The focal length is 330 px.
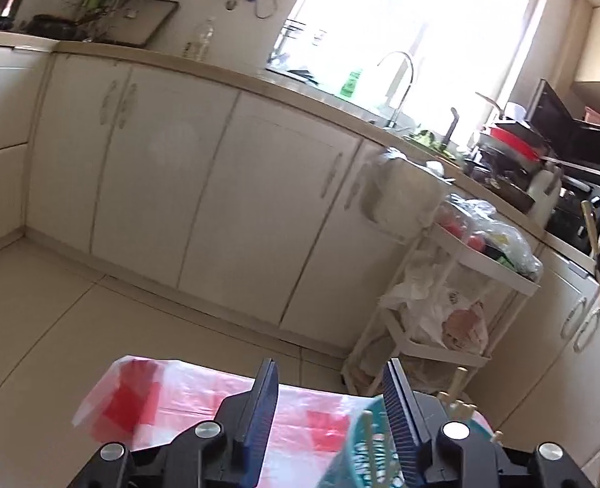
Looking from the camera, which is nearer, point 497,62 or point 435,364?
point 435,364

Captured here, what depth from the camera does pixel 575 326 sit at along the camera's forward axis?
68.7 centimetres

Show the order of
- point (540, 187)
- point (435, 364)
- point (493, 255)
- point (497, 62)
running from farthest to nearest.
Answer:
point (497, 62) > point (540, 187) > point (435, 364) > point (493, 255)

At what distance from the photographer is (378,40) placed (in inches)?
51.69

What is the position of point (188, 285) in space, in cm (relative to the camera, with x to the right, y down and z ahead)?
(-37.8, 13.1, 105.3)

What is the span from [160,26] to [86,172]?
2.589ft

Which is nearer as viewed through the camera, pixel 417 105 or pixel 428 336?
pixel 428 336

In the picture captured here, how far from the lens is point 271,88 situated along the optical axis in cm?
83.8

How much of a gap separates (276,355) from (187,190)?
0.61 meters

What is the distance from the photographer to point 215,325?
1.08 metres

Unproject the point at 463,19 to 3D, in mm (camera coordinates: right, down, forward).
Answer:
(787, -1195, 1245)

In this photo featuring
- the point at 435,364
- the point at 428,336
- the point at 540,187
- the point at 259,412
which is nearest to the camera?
the point at 259,412

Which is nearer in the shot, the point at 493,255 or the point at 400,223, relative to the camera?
the point at 493,255

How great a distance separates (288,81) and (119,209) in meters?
0.88

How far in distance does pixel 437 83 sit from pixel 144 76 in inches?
50.19

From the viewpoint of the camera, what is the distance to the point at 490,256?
0.72 metres

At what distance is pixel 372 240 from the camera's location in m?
0.97

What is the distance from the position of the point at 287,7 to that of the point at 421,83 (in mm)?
716

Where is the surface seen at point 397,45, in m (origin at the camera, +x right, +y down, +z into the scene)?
(0.436, -0.967, 1.320)

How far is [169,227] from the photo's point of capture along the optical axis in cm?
98.0

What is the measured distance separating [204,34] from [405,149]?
0.99 meters

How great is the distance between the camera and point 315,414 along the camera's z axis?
0.34 meters

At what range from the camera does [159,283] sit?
1.05m
